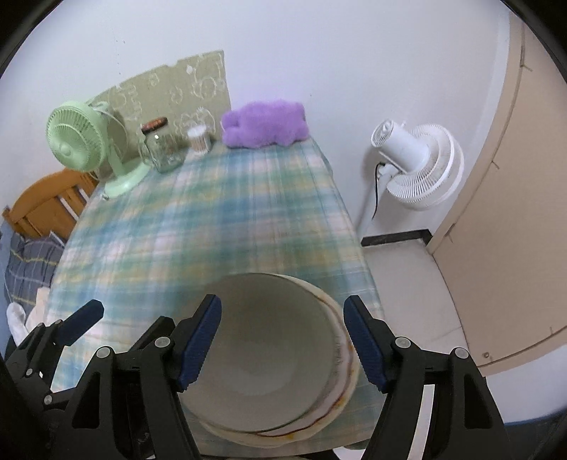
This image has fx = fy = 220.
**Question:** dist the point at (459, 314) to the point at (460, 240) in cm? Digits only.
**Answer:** 41.8

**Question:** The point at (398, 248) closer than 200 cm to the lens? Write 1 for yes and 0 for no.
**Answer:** 1

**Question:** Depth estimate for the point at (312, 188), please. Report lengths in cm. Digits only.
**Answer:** 42.5

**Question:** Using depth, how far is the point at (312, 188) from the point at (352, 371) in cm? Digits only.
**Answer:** 34.0

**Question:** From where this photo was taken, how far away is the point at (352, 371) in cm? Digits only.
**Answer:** 18.4

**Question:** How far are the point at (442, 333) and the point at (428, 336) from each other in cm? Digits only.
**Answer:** 10.2

